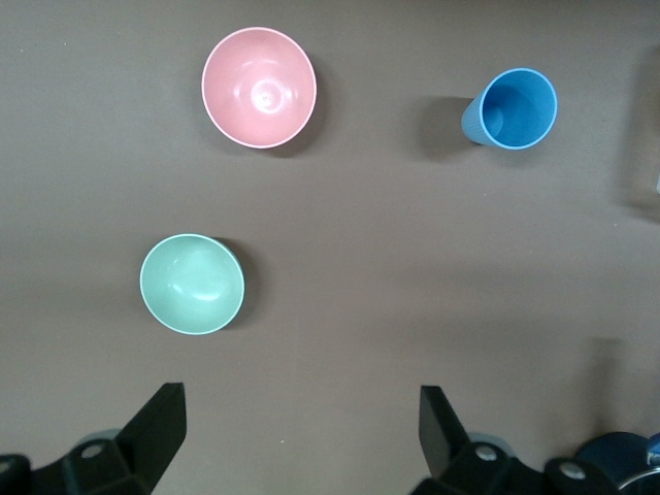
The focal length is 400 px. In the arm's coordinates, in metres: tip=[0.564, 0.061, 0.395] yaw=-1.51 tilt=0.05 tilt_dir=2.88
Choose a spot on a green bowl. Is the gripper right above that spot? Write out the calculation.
Green bowl: pixel (191, 277)
Spot straight below the gripper: (326, 246)
Error right in the picture ≈ -0.192 m
Error up in the picture ≈ -0.042 m
Picture right, in the arm's axes = (cos(yaw), sin(yaw)) = (cos(-1.51), sin(-1.51)) = (0.061, -0.998)
Picture up, in the arm's axes = (-sin(yaw), cos(yaw)) = (0.998, 0.061)
Move = error right × picture right + error up × picture up = -0.192 × (0.061, -0.998) + (-0.042) × (0.998, 0.061) = (-0.054, 0.189) m
Target = tip + move = (0.564, 0.061) + (-0.054, 0.189) = (0.510, 0.250) m
Distance to move = √((-0.054)² + 0.189²) = 0.197 m
Lined up (within 0.02 m)? 0.197 ≥ 0.02, so no
